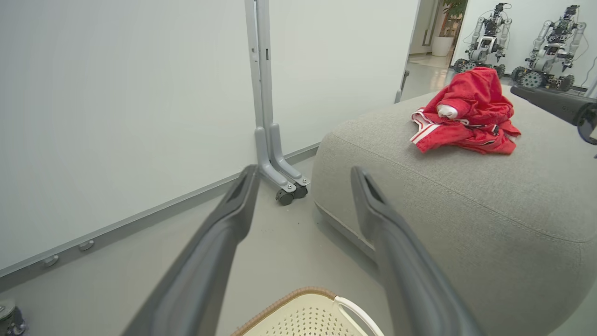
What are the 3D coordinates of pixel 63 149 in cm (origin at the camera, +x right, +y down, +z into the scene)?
(-53.8, -2.4, 49.8)

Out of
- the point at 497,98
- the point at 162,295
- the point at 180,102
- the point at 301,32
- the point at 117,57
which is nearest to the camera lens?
the point at 162,295

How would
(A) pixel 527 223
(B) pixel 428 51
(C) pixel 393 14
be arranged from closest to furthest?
(A) pixel 527 223
(C) pixel 393 14
(B) pixel 428 51

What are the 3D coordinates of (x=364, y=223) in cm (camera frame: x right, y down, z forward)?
(2.6, 2.5, 8.9)

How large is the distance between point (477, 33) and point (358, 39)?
10.814ft

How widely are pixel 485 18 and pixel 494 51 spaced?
48.0cm

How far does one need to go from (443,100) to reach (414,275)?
0.48m

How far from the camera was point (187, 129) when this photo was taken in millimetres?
679

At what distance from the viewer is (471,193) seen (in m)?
0.38

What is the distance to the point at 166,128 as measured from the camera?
637 mm

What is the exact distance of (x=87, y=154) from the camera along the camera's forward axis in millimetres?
534

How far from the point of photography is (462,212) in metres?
0.38

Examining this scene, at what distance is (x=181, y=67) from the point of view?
60.3 centimetres

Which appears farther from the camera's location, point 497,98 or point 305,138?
point 305,138

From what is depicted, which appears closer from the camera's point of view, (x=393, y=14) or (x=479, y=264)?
(x=479, y=264)

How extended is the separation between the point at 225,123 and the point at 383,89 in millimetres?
967

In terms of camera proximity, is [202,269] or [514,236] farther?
[514,236]

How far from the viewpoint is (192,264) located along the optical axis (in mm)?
63

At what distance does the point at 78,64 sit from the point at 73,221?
39.5 cm

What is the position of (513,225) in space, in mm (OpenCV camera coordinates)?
(330, 101, 339)

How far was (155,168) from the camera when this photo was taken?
2.158ft

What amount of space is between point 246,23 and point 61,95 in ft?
1.62

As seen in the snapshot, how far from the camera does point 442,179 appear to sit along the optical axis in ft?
1.35
